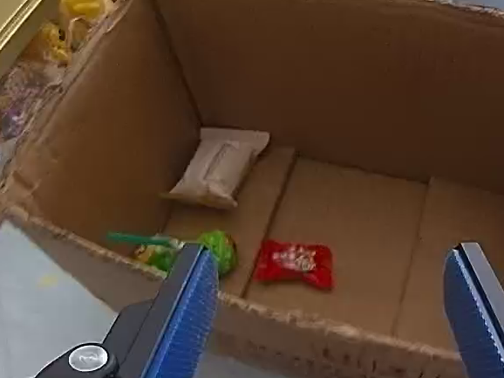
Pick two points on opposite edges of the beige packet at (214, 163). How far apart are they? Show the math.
Physical size ~ 3.5 cm
Opposite edges: (194, 153), (244, 179)
Apparent size = sqrt((244 - 194)**2 + (179 - 153)**2) = 56 px
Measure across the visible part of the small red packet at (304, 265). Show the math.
Physical size ~ 4.5 cm
Opposite edges: (255, 259), (332, 269)
Apparent size = sqrt((332 - 255)**2 + (269 - 259)**2) = 78 px
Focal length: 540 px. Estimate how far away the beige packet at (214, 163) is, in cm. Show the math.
Distance = focal length * physical size / apparent size = 540 * 3.5 / 56 = 33.8 cm
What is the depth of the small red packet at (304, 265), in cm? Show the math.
Distance = focal length * physical size / apparent size = 540 * 4.5 / 78 = 31.2 cm
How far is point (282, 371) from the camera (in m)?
0.248
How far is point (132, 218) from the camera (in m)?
0.287
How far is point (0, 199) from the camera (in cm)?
18.0
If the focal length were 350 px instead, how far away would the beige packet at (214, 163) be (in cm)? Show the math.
Distance = focal length * physical size / apparent size = 350 * 3.5 / 56 = 21.9 cm
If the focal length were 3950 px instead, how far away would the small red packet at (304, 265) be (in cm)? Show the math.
Distance = focal length * physical size / apparent size = 3950 * 4.5 / 78 = 227.9 cm
